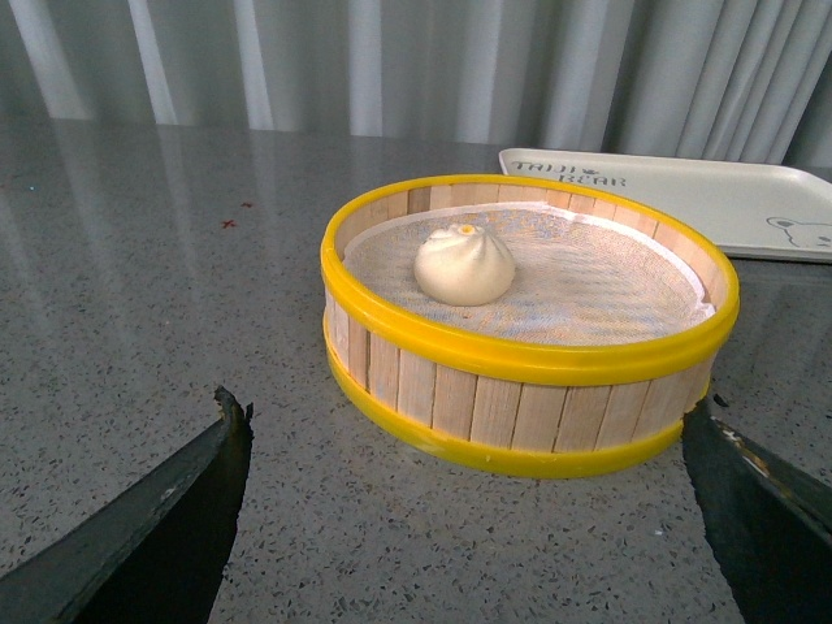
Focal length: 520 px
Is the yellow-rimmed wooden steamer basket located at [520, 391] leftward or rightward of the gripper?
right
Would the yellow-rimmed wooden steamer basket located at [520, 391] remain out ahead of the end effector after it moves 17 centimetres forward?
nope
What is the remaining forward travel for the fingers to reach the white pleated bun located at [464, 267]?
17.9 centimetres
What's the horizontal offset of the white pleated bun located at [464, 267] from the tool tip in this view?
1.8 centimetres right
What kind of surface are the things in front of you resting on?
A dark grey speckled tabletop
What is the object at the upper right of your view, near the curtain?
It is a flat white tray with lettering and a bear drawing on it.
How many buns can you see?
There is one bun.
